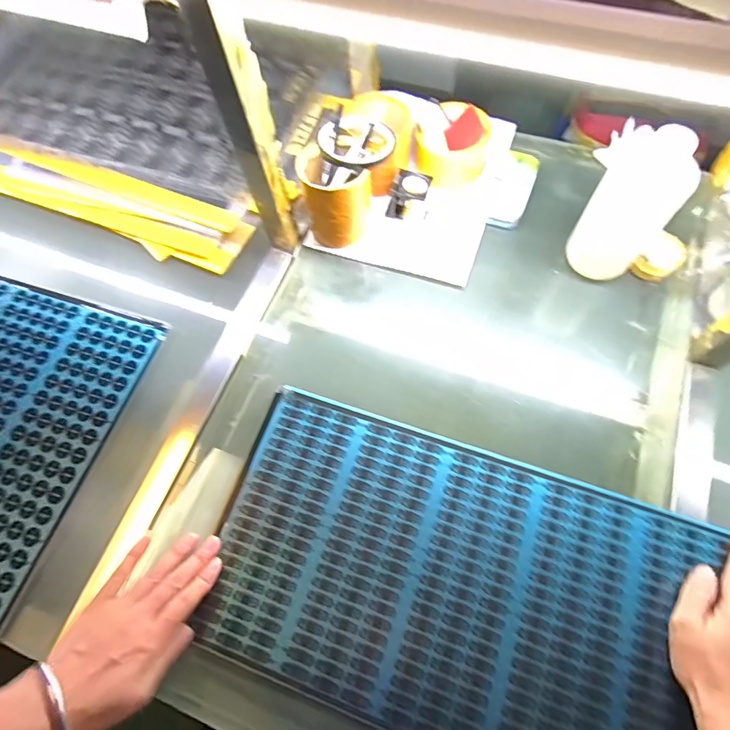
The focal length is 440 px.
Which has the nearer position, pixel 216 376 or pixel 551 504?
pixel 551 504

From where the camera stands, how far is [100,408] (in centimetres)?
50.2

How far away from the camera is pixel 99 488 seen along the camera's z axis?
1.530 feet

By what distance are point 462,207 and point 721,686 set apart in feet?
1.76

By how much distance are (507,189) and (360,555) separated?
0.48m

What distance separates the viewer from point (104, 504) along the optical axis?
1.502 feet

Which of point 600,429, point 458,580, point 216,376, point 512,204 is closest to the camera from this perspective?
point 458,580

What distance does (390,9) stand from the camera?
1.332ft

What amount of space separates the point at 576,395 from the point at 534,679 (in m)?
0.28

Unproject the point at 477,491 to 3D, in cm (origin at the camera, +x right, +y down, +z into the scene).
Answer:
(11.2, 12.6, 43.7)

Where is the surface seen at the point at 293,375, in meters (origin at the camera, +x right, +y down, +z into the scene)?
(-0.084, 0.012, 0.513)

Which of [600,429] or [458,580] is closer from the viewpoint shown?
[458,580]

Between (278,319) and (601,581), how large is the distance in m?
0.43

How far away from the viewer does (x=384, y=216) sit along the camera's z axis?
580 millimetres

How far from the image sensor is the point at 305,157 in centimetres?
49.3

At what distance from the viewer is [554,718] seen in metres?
0.37

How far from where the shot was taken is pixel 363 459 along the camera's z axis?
1.495 ft

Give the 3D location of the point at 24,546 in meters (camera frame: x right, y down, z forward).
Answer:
(-0.348, 0.185, 0.446)

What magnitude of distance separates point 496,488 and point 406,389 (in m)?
0.14

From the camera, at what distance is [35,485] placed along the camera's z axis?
1.541 feet

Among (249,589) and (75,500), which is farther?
(75,500)

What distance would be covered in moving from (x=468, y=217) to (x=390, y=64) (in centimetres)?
52.2

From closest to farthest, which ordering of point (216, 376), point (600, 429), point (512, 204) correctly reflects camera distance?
1. point (600, 429)
2. point (216, 376)
3. point (512, 204)
